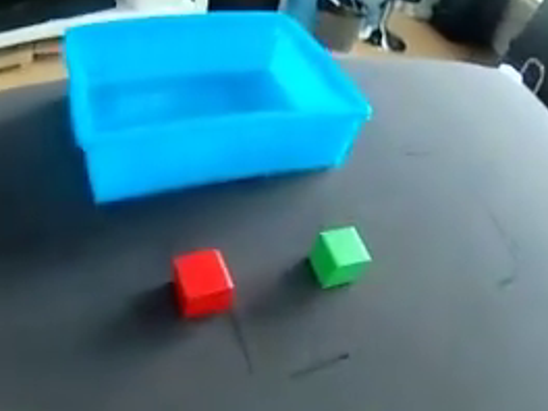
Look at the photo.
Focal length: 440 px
**Question:** Which is at a greater distance from the camera, the red cube at [202, 281] or the spot at [17, 44]?
**Answer:** The spot at [17, 44]

**Question:** camera to the blue plastic box at [214, 152] distance pls
**Answer:** 32.0 cm

**Question:** does the spot at [231, 382] exceed 19 cm in distance from the camera
Answer yes or no.
**Answer:** Yes

**Question:** What depth does the camera see the spot at [470, 204] at?
**Answer:** 42.2 cm

**Question:** The spot at [210, 113]: more than 90 cm from the lens or not? Answer yes or no.
**Answer:** No

**Question:** What's the distance from my viewpoint to the spot at [538, 272]?
**Answer:** 39.1 cm

**Question:** Would the spot at [102, 241] be farther from the viewpoint than the spot at [98, 79]? Answer yes or no.
**Answer:** No

**Question:** Using depth, how far is the blue plastic box at [214, 152] from the red cube at [202, 281]?
**Answer:** 10.3 cm

